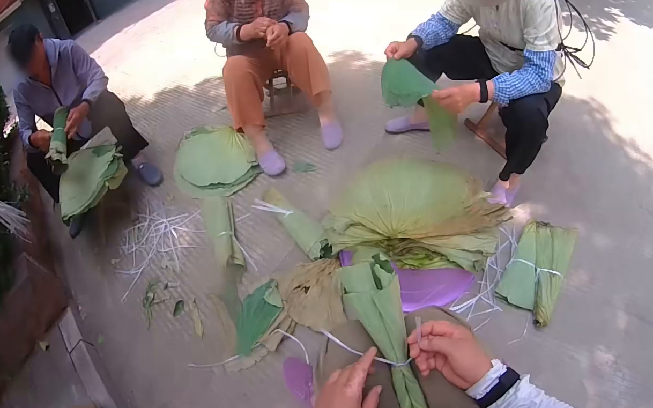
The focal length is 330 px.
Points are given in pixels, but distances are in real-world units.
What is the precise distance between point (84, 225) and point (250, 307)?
1.224 metres

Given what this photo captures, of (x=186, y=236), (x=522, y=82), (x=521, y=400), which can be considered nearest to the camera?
(x=521, y=400)

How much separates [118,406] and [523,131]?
160.8cm

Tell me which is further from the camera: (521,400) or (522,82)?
(522,82)

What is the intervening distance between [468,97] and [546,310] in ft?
2.254

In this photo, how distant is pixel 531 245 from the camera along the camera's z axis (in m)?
0.957

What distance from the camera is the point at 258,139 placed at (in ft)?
4.543

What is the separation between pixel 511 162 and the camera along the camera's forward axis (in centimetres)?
91.9

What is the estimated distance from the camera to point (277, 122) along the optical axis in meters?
1.674

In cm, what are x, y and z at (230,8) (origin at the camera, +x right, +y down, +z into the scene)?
(-44.2, -86.4, 123.8)

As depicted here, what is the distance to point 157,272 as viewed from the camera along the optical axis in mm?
1236

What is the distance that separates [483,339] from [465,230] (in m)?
0.335

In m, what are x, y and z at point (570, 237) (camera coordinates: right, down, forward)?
(0.854, 0.136, 0.926)

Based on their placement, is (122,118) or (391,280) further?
(122,118)

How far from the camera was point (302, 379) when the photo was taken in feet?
2.914

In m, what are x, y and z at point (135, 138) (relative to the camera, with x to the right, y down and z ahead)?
(-1.026, -0.326, 1.520)

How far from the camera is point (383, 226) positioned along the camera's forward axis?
821 mm

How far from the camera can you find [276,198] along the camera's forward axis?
1299 mm

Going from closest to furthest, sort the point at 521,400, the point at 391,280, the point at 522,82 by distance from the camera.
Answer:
the point at 521,400 → the point at 391,280 → the point at 522,82

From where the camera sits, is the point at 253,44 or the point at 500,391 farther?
the point at 253,44

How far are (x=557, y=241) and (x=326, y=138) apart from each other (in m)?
1.073

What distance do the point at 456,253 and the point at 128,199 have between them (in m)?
1.539

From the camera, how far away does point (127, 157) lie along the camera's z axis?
156.3 centimetres
